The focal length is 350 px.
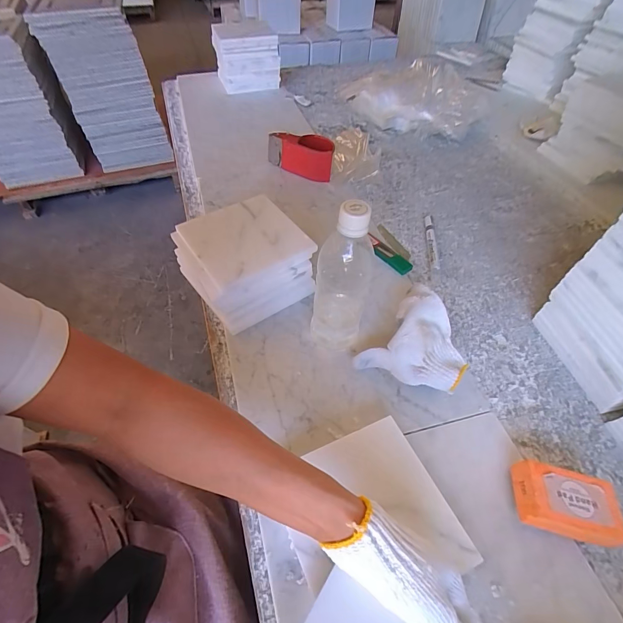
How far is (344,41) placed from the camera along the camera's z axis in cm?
195.5

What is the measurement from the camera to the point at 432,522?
0.327 metres

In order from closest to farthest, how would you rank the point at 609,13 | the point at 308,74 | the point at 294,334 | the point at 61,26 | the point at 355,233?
the point at 355,233 < the point at 294,334 < the point at 609,13 < the point at 308,74 < the point at 61,26

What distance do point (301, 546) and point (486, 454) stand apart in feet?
0.776

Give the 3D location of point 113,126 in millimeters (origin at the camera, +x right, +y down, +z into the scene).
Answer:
(-1004, -931, 1776)

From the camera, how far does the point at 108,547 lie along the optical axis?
12.24 inches

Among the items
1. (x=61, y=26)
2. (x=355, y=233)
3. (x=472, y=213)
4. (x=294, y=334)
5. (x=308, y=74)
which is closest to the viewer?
(x=355, y=233)

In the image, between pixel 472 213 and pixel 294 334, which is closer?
pixel 294 334

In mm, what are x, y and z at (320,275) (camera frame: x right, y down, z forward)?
(9, -42, 422)

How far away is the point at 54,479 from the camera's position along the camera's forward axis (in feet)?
1.068

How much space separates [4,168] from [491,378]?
7.446 ft

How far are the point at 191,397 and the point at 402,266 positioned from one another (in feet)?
1.400

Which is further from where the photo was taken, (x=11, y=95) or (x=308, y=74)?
(x=11, y=95)

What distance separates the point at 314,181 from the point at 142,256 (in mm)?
1370

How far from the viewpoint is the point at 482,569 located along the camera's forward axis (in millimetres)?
329

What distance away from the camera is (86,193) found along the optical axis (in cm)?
193.7

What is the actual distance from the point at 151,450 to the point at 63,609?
0.479 ft

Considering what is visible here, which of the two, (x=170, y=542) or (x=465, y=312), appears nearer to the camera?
(x=170, y=542)

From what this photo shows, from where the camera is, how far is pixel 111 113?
5.664ft

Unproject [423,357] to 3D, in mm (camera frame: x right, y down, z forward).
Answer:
(136, 57, 427)

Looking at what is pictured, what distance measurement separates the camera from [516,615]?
1.018ft

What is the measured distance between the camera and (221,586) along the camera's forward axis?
1.116 feet

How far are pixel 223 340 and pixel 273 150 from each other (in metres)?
0.467
